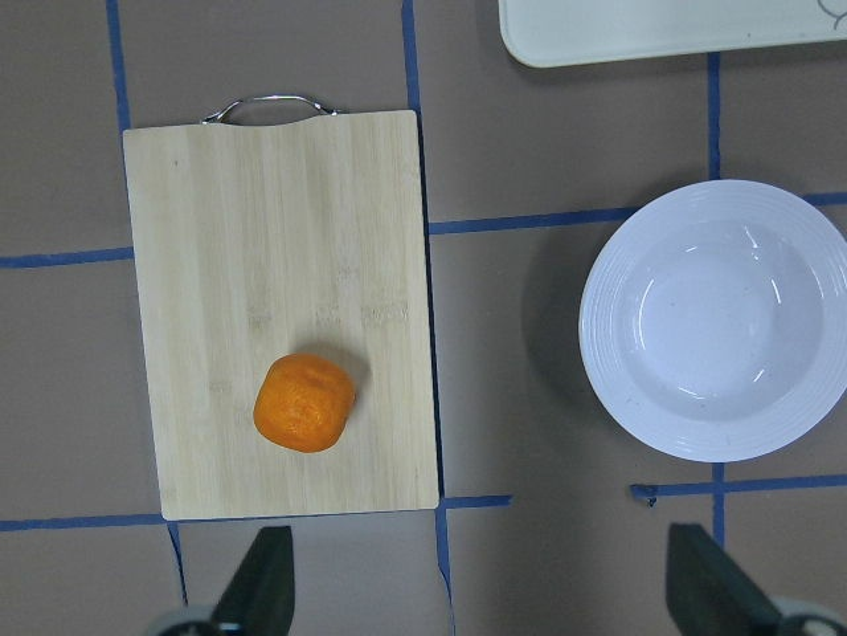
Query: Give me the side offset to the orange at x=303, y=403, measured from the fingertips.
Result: 105 mm left
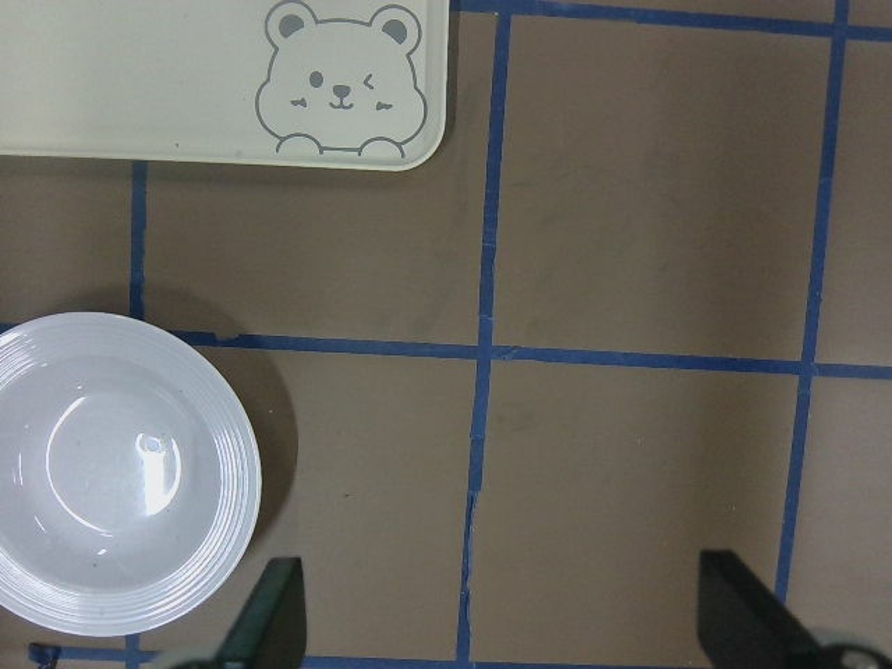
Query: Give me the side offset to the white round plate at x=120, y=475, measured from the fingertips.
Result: 246 mm left
